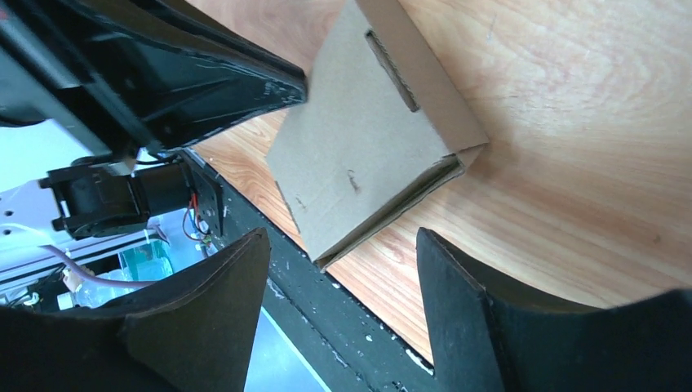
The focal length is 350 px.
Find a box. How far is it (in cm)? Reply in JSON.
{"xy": [383, 136], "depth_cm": 14.4}
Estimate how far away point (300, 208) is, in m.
0.210
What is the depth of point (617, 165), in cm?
11.0
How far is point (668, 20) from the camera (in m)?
0.093
